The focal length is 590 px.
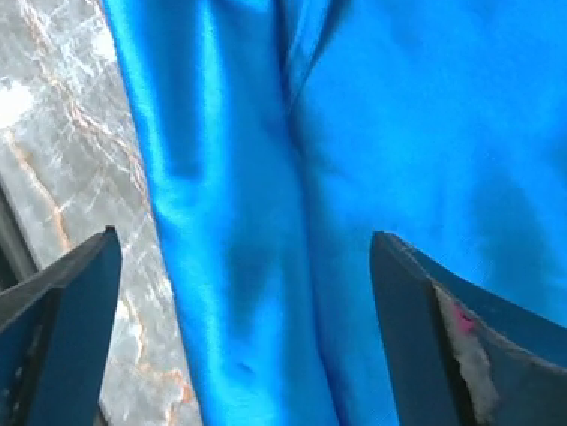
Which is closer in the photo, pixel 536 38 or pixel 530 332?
pixel 530 332

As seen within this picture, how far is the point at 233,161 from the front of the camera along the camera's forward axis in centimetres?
18.4

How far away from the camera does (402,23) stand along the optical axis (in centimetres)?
18.2

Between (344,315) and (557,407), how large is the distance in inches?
5.85

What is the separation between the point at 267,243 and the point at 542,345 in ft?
0.378

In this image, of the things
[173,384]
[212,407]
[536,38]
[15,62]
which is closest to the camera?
[536,38]

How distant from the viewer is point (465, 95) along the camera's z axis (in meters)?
0.183

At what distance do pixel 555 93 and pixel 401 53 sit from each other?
1.87 inches

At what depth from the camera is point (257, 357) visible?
19.2 centimetres

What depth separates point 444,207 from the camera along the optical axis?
0.194m

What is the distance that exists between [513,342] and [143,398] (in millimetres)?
191

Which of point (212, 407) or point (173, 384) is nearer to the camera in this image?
point (212, 407)

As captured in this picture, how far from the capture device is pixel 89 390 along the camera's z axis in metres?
0.123

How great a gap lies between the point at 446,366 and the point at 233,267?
10.0 centimetres

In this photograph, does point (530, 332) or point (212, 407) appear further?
point (212, 407)

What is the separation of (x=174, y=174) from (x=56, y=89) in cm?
7.0

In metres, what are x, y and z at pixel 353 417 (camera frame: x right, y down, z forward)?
(0.025, 0.073, 0.220)

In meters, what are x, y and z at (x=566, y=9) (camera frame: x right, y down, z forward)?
(0.083, -0.060, 0.171)

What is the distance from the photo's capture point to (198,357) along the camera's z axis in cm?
19.4

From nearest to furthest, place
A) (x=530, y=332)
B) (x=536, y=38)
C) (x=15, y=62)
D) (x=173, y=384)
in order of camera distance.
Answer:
1. (x=530, y=332)
2. (x=536, y=38)
3. (x=15, y=62)
4. (x=173, y=384)

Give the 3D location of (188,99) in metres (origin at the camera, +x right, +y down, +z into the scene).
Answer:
(-0.030, -0.036, 0.182)

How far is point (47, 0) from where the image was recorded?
0.679 feet

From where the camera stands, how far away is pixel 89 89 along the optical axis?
0.212 metres
